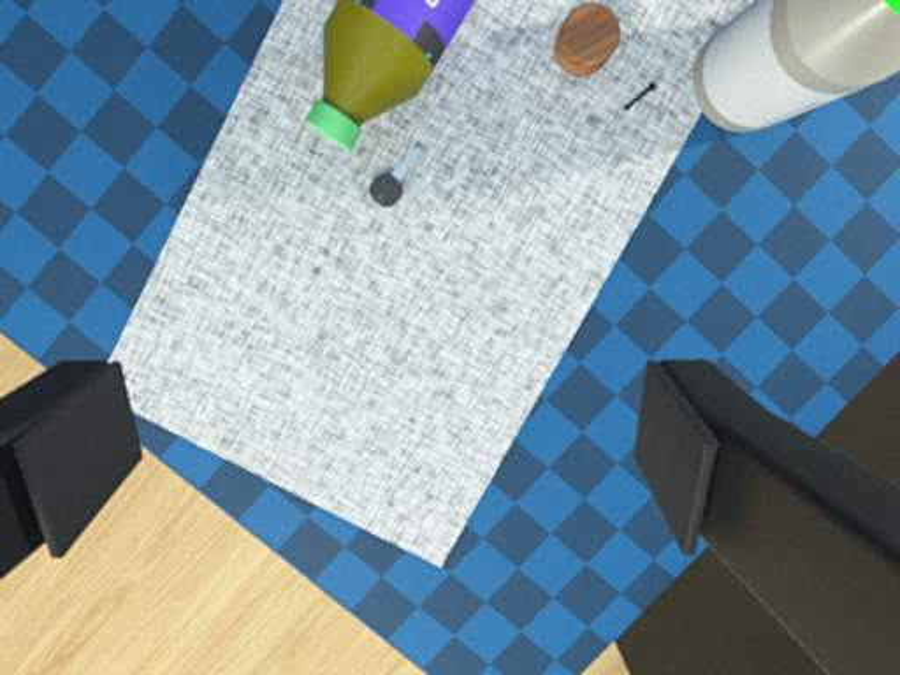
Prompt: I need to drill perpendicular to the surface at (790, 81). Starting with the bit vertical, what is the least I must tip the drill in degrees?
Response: 90

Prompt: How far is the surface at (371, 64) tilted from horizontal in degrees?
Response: 34

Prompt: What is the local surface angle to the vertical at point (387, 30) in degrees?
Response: 78

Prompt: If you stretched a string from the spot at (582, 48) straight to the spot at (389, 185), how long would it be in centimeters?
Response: 13.8

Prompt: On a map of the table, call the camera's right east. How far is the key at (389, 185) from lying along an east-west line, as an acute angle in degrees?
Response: 49

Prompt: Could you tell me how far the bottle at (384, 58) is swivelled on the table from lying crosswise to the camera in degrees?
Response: 58

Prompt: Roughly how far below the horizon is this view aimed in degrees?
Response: 83

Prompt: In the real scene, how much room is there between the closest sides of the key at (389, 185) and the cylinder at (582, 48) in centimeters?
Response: 9.9

